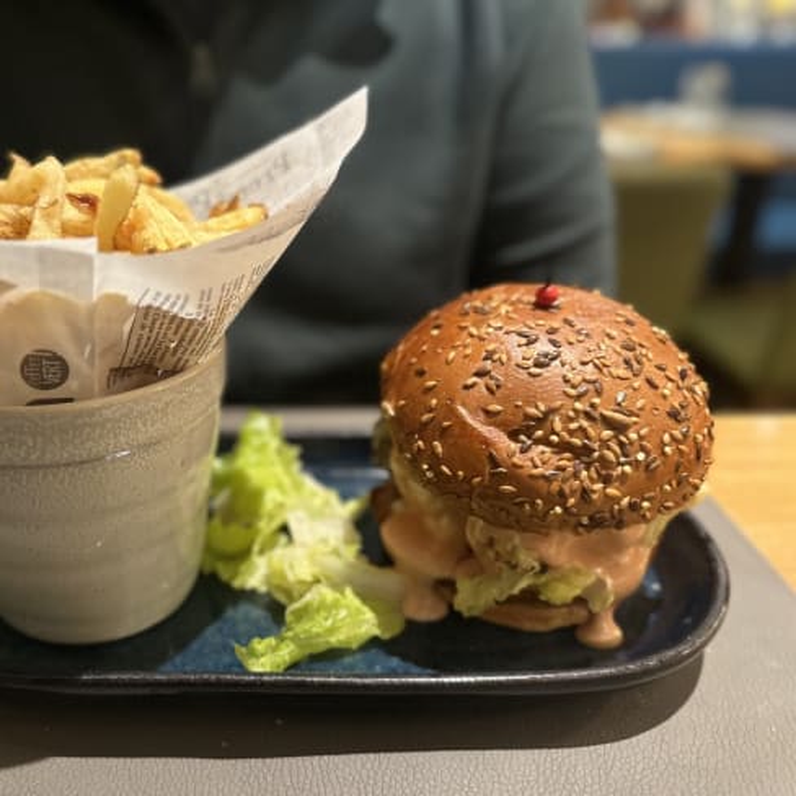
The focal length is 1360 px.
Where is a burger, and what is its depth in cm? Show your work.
Location: (537, 457)
Opposite edges: (478, 617), (592, 294)
Apparent size = √((592 − 478)² + (617 − 294)²) = 343 px
Actual size ≈ 11.3 cm
Depth = focal length × actual size / apparent size = 1360 × 11.3 / 343 = 44.8 cm
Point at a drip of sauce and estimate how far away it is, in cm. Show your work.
Location: (601, 630)
Opposite edges: (578, 638), (617, 625)
Apparent size = √((617 − 578)² + (638 − 625)²) = 41 px
Actual size ≈ 1.4 cm
Depth = focal length × actual size / apparent size = 1360 × 1.4 / 41 = 46.4 cm
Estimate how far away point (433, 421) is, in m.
0.448
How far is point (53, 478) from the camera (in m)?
0.413
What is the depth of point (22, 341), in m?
0.392
